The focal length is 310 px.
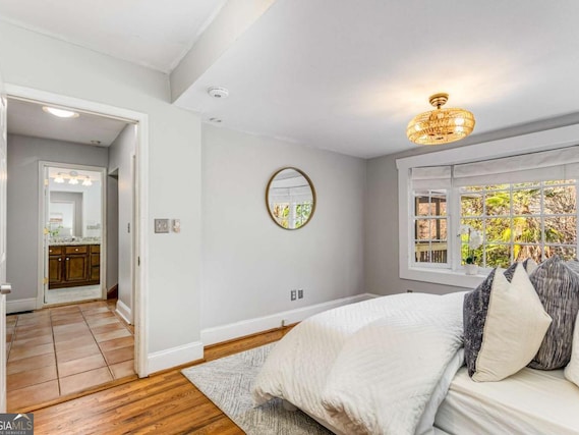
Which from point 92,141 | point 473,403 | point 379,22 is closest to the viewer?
point 473,403

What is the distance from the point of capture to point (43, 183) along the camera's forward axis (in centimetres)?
447

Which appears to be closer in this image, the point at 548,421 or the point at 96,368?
the point at 548,421

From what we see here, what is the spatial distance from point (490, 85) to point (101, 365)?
12.4 feet

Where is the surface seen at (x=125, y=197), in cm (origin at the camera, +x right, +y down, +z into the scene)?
(-208, -26, 399)

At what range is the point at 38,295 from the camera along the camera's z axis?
4381 mm

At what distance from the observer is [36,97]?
205 centimetres

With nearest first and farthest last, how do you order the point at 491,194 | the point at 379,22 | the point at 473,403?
the point at 473,403 < the point at 379,22 < the point at 491,194

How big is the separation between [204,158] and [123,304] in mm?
2365

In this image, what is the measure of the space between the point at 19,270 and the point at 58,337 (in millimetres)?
1648

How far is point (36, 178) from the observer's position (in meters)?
4.41

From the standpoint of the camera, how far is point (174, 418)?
1.93m

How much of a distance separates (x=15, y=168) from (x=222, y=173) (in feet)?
10.6

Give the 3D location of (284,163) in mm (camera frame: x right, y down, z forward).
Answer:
(-59, -639, 3689)

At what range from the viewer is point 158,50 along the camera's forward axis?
7.47 feet

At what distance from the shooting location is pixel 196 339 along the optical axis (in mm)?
2745

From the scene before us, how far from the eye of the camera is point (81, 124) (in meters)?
3.89

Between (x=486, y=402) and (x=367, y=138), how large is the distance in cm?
289

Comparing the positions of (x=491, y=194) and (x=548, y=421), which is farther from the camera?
(x=491, y=194)

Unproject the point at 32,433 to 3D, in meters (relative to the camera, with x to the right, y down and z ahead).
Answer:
(-1.36, 1.14, 1.66)

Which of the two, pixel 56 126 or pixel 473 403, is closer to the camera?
pixel 473 403

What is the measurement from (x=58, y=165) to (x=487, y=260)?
19.2ft

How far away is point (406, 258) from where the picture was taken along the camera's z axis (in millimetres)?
4020
